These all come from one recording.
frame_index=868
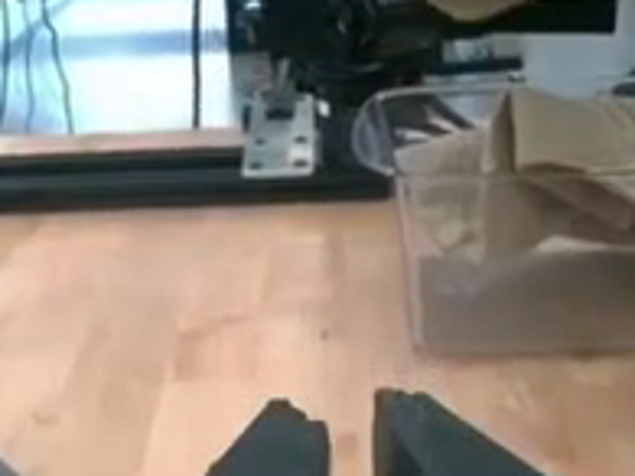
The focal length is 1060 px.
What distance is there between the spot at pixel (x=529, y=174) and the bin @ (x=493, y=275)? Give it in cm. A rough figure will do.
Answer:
About 7 centimetres apart.
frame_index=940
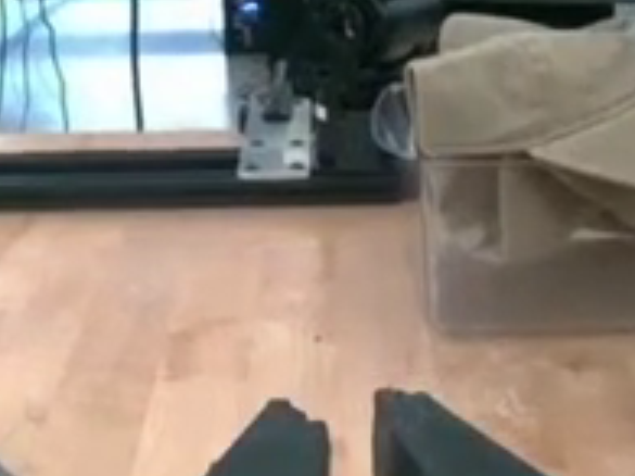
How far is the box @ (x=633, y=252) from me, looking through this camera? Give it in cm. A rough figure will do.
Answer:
It's roughly 55 centimetres from the lens.
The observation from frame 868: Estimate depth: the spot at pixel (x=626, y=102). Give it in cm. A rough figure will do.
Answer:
Maybe 53 centimetres.
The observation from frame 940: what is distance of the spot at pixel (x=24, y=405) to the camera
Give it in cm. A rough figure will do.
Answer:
Close to 51 centimetres.
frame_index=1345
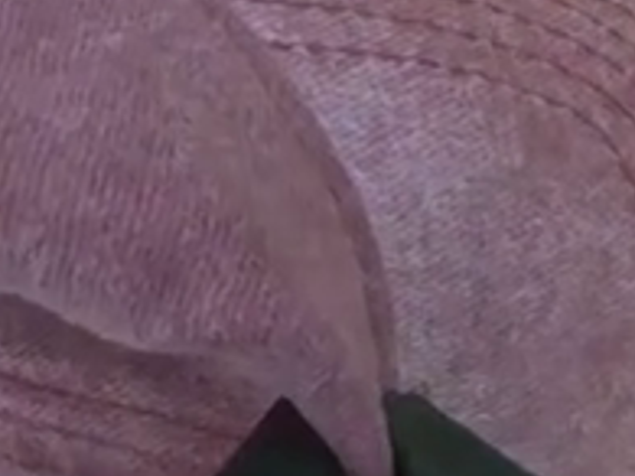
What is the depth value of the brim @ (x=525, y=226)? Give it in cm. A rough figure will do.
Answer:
Close to 12 centimetres.
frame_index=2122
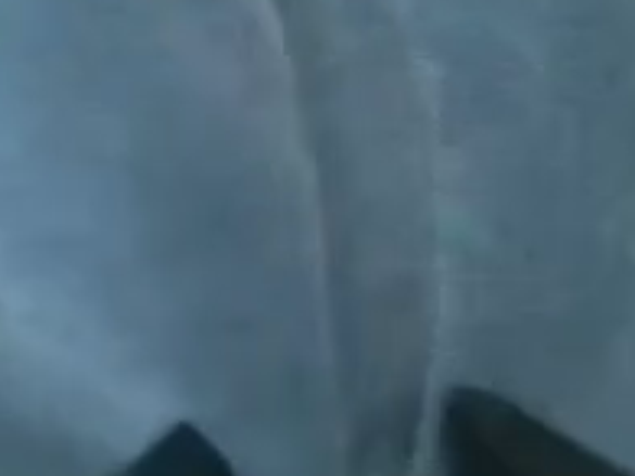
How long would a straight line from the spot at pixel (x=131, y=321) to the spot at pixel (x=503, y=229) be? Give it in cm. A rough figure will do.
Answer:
roughly 4 centimetres
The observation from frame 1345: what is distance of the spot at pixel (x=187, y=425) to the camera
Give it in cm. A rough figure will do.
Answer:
10 centimetres or so.
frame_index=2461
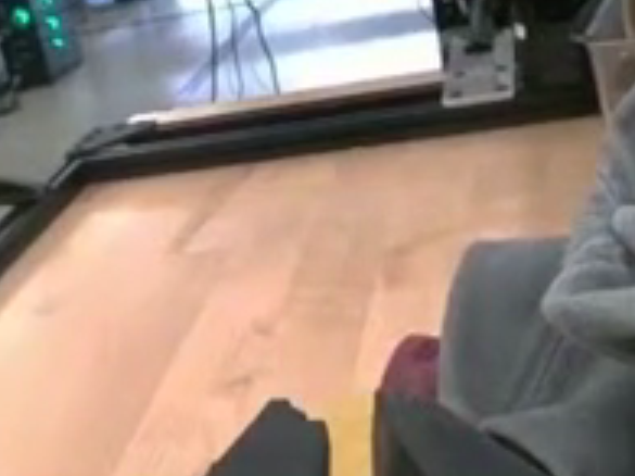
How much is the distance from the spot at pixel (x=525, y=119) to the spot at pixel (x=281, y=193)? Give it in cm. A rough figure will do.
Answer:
18 centimetres or so.
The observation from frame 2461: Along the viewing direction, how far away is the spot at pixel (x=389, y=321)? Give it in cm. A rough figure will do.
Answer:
Close to 52 centimetres.
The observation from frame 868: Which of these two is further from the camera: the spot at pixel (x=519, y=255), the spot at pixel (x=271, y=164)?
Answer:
The spot at pixel (x=271, y=164) is more distant.
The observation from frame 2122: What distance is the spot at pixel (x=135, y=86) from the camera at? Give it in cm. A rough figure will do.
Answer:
Close to 12 centimetres.
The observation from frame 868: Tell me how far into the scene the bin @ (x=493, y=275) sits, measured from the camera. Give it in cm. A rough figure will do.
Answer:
Its depth is about 56 centimetres.
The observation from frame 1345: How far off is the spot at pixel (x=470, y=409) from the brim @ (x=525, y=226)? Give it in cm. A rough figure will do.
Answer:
~2 centimetres
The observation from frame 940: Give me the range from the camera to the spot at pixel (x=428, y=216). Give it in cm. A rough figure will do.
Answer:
Its depth is about 54 centimetres.
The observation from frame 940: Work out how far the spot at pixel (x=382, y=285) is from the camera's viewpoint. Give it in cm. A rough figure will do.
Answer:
I'd estimate 63 centimetres.
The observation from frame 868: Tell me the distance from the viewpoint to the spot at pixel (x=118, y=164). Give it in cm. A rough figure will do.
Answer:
That's 79 centimetres.
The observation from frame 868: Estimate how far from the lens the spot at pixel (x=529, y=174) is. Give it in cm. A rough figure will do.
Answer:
Around 51 centimetres.
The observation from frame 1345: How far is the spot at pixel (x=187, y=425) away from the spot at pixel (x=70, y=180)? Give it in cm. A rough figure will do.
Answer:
The distance is about 3 centimetres.
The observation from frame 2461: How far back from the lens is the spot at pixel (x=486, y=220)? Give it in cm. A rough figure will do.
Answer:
It's 61 centimetres away.
